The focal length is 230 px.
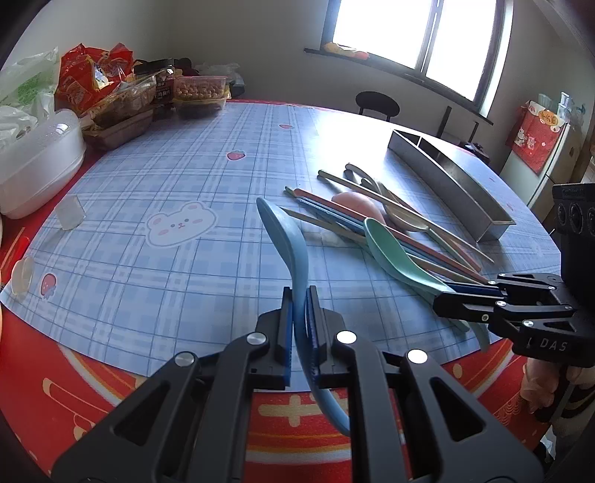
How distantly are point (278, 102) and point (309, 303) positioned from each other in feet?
1.951

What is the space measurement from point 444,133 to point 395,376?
1.806 meters

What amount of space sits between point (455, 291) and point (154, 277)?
0.731 feet

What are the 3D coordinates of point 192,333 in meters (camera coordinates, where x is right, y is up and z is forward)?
(-0.065, -0.059, 0.122)

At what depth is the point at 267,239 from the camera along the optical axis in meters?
0.187

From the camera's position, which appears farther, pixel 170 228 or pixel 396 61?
pixel 396 61

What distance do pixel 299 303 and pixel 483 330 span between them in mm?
137

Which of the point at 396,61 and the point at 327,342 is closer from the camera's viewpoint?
the point at 327,342

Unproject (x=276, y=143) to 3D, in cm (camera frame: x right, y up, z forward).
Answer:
(-3.2, 14.5, 32.8)

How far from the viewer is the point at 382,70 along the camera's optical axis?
1015 millimetres

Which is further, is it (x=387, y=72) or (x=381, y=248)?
(x=387, y=72)

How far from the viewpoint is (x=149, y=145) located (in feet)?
0.946

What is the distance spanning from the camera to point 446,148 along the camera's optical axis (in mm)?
565

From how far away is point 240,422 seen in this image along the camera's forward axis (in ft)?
0.147

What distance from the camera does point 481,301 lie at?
0.109 meters

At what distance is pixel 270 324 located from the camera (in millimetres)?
91

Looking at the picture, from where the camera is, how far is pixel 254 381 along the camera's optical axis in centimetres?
6.6

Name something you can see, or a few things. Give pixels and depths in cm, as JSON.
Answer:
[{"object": "blue spoon", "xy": [286, 238], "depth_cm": 11.7}, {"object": "blue checked table", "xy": [156, 178], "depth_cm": 22.6}]
